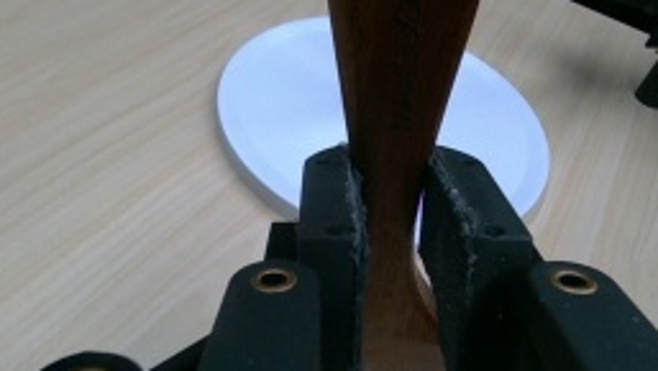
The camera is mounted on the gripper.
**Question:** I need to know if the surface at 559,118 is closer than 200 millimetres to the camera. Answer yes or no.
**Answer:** no

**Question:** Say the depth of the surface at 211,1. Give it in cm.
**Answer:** 42

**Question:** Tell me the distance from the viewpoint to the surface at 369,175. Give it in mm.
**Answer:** 95

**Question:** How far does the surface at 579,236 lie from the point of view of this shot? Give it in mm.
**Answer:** 317

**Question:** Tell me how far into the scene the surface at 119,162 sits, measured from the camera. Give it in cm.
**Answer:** 29

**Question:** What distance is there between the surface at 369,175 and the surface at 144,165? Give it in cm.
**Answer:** 23

